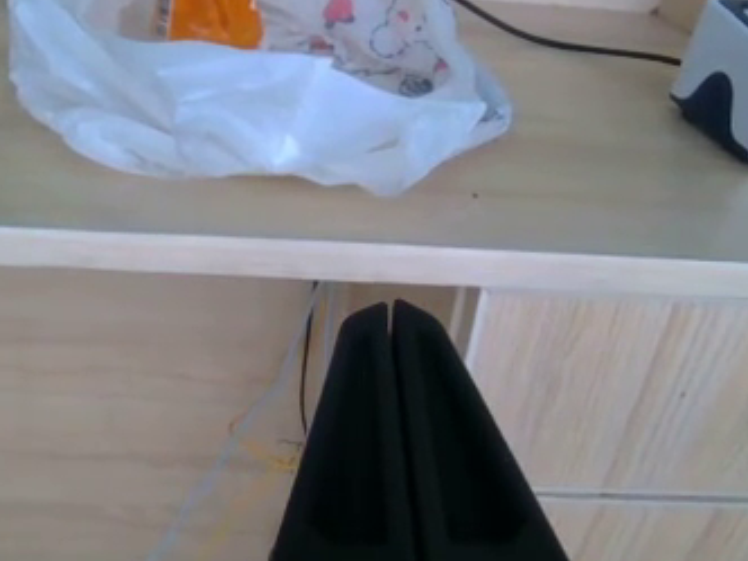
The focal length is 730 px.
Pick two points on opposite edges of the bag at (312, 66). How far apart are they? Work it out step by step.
Real size ~ 24.1 cm
Endpoints: (12, 66), (481, 66)
Size in the image = 481 - 12 = 469 px
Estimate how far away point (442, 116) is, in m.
0.274
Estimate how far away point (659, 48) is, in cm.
59.1
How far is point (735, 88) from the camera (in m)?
0.416
